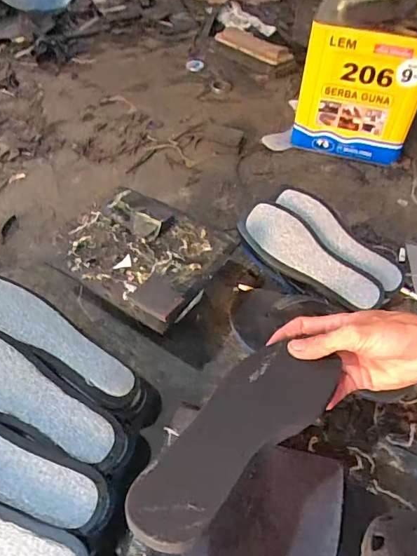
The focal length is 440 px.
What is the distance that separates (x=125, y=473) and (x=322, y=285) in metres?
0.377

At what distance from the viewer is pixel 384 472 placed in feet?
1.625

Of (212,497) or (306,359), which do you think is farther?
(306,359)

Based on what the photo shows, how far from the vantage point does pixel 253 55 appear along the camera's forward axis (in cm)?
116.5

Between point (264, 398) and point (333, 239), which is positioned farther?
point (333, 239)

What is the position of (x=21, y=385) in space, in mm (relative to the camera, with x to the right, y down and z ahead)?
(-196, 113, 458)

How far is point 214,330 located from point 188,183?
34.3 cm

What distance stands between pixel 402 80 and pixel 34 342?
80.5 centimetres

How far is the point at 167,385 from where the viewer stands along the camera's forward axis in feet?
1.924

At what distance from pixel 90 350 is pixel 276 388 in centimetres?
23.8

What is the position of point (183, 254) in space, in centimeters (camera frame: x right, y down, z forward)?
(-3.4, -3.2, 59.4)

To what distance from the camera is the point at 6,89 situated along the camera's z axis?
101.7 cm

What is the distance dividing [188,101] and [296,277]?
0.647 metres

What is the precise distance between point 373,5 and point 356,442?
0.822 m

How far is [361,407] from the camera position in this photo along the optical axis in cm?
57.5

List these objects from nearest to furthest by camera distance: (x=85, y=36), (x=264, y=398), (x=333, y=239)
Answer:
(x=264, y=398) → (x=333, y=239) → (x=85, y=36)

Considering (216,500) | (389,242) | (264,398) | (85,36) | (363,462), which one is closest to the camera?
(216,500)

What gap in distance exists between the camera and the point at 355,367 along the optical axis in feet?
1.476

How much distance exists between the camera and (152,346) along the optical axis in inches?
24.50

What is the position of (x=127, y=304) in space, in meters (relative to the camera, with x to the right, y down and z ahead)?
(-0.098, 0.033, 0.533)

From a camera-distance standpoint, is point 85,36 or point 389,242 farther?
point 85,36

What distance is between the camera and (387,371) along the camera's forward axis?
0.426 m

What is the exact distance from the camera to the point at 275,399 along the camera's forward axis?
1.311 ft
